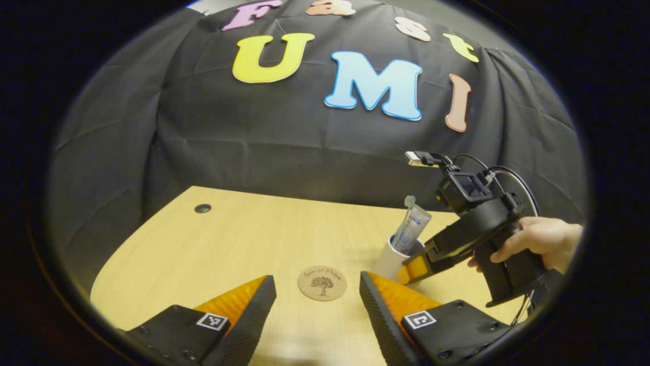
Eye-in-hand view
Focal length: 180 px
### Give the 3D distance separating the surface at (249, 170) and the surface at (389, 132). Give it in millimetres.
Best guess: 604 millimetres.

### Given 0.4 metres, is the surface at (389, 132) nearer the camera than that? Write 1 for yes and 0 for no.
0

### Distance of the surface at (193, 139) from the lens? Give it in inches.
25.6 inches or so.

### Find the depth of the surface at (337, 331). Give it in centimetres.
19.2 centimetres or so.

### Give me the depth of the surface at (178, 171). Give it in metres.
0.697 metres.

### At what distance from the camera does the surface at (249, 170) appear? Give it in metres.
It's 0.715 metres away.

